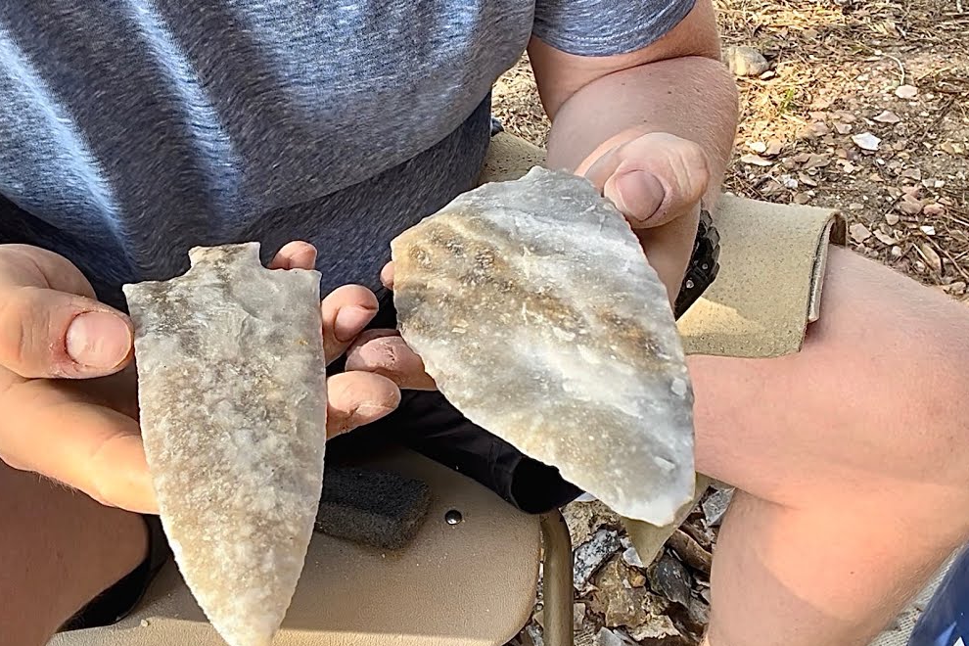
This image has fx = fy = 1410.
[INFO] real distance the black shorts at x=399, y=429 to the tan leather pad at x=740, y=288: 17.3 centimetres
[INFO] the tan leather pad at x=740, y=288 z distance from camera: 65.9 centimetres
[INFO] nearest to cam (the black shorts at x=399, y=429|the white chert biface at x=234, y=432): The white chert biface
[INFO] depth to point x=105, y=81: 58.6 centimetres
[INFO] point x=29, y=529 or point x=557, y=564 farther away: Point x=557, y=564
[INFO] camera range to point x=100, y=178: 59.9 centimetres
